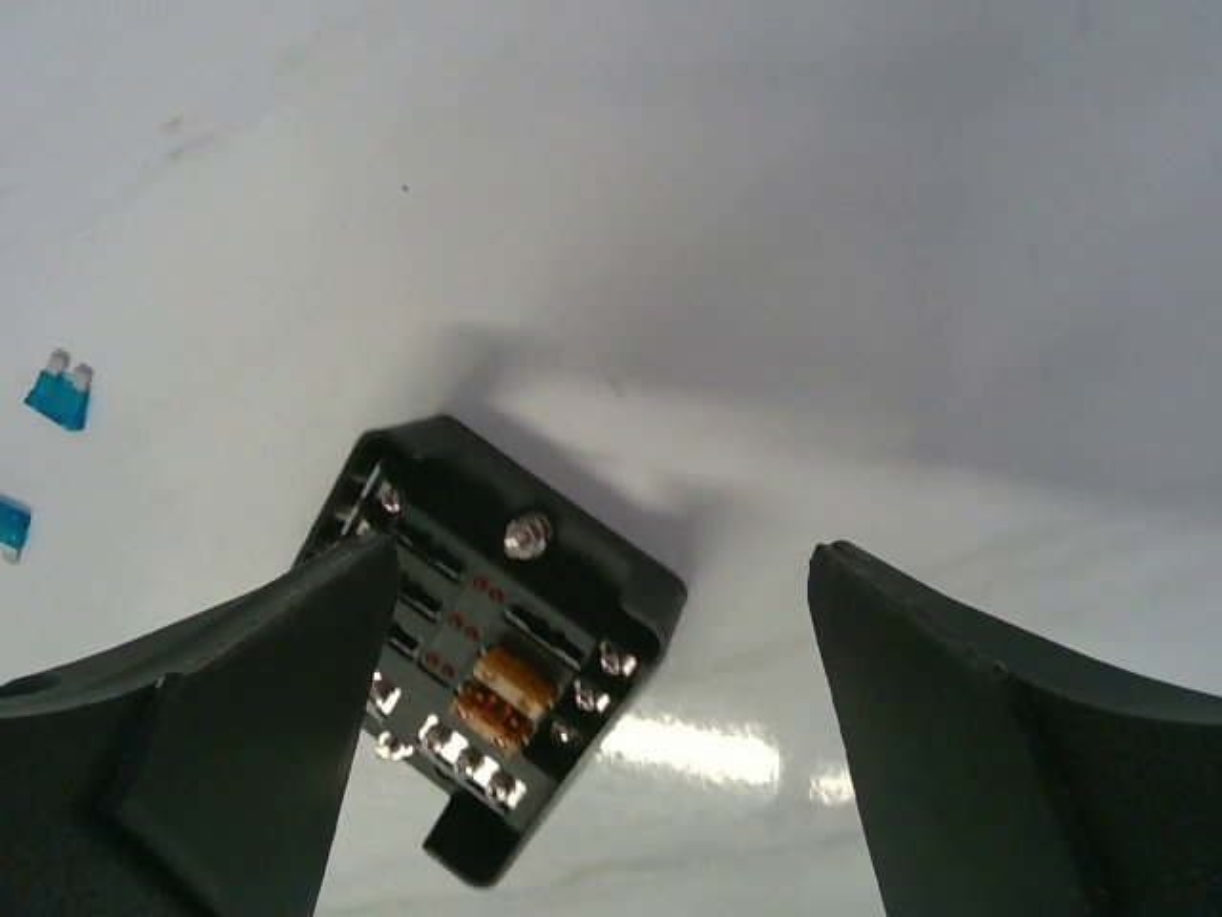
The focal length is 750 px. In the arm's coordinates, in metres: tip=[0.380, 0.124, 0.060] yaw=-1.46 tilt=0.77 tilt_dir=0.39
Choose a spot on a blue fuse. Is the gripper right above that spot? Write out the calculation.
Blue fuse: at (58, 396)
Spot straight below the gripper: (640, 509)
Error right in the image: about -0.186 m
Error up in the image: about 0.029 m
Image right, in the arm's axes = (cos(yaw), sin(yaw)) = (cos(-1.46), sin(-1.46)) = (0.111, -0.994)
Image up, in the arm's axes = (-sin(yaw), cos(yaw)) = (0.994, 0.111)
Move = error right * image right + error up * image up = -0.186 * (0.111, -0.994) + 0.029 * (0.994, 0.111) = (0.008, 0.188) m
Goal = tip + move = (0.380, 0.124) + (0.008, 0.188) = (0.388, 0.312) m
Distance to move = sqrt(0.008^2 + 0.188^2) = 0.188 m
Lined up (within 0.02 m)? 0.188 >= 0.02, so no
